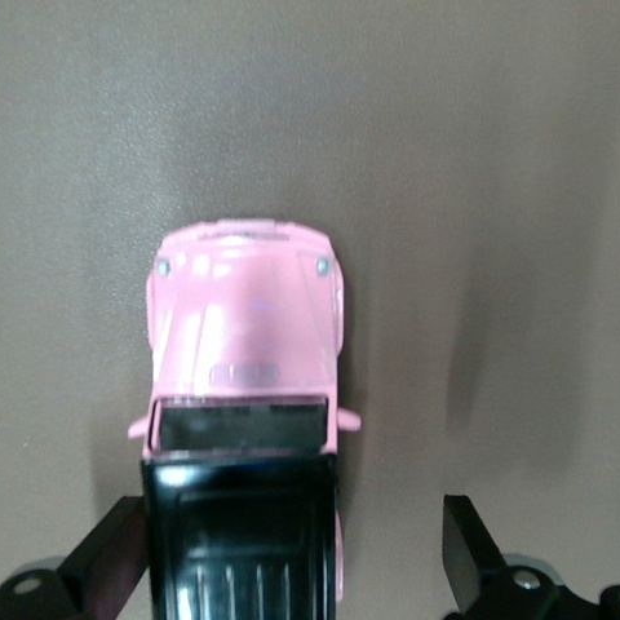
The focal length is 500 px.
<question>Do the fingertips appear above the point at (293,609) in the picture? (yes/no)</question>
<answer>Yes.</answer>
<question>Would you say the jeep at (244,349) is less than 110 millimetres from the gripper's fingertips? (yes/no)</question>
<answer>Yes.</answer>
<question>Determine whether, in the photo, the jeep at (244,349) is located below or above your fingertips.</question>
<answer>Above.</answer>
